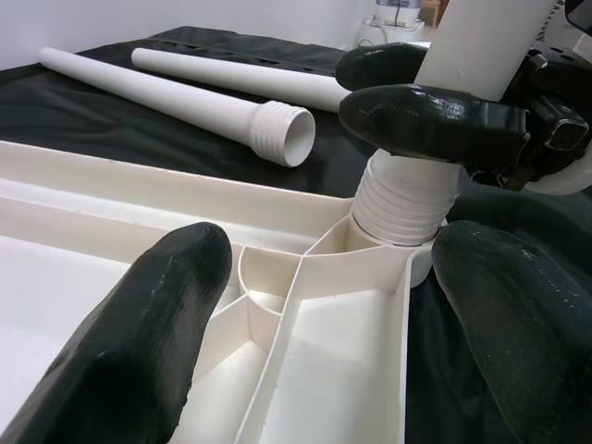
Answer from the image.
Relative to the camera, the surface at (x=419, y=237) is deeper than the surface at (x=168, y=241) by 10.6 cm.
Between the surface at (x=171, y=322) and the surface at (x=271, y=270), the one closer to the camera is the surface at (x=171, y=322).
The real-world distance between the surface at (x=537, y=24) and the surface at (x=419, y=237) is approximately 9.8 cm.
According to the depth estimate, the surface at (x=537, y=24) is 12.6 cm from the camera.
